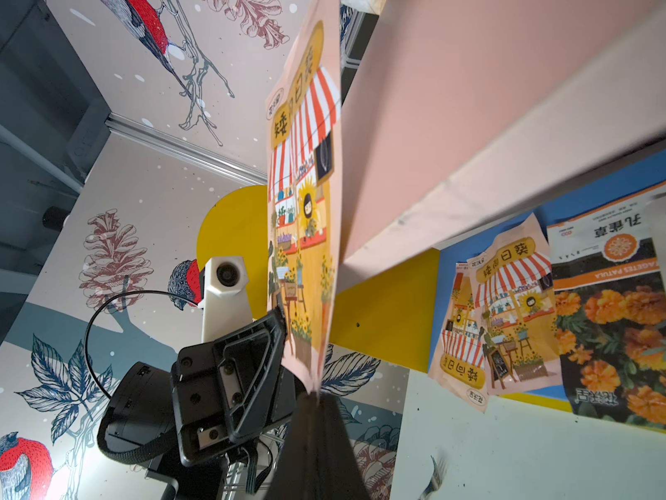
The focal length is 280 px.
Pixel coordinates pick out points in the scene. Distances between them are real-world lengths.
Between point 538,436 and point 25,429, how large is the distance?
3.155ft

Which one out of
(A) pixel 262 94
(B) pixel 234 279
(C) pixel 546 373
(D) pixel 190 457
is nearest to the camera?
(D) pixel 190 457

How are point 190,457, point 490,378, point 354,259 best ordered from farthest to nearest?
point 490,378, point 190,457, point 354,259

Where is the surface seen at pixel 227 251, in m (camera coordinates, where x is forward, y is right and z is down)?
(0.408, -0.158, 0.001)

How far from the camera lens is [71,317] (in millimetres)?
619

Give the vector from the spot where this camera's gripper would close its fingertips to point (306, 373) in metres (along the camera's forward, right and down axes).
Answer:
(0.030, -0.006, 0.002)

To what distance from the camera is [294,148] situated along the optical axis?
0.468ft

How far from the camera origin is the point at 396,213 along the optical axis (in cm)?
6.4

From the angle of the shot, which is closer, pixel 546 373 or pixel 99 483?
pixel 546 373

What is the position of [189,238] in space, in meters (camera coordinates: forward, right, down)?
(0.723, -0.384, -0.030)

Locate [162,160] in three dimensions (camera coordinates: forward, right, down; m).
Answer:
(0.731, -0.467, -0.227)

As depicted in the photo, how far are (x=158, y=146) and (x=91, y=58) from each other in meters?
0.212

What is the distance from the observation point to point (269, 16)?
400mm

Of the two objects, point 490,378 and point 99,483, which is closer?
point 490,378

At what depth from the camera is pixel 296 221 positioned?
0.140 metres

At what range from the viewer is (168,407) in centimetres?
23.7

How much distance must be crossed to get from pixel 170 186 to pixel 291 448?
0.813 m

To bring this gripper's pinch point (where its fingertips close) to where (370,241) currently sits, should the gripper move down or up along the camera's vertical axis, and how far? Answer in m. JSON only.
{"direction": "up", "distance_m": 0.052}

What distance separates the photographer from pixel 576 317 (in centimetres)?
27.5

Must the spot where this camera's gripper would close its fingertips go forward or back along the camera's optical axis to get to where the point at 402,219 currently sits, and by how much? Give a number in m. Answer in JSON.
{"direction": "back", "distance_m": 0.033}

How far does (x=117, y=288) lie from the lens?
0.656m

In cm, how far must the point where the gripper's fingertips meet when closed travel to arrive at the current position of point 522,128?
9.1

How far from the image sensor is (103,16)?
0.452 m

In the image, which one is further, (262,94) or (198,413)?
(262,94)

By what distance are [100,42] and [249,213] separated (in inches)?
17.75

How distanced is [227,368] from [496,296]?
31.7cm

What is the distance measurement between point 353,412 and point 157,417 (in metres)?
0.625
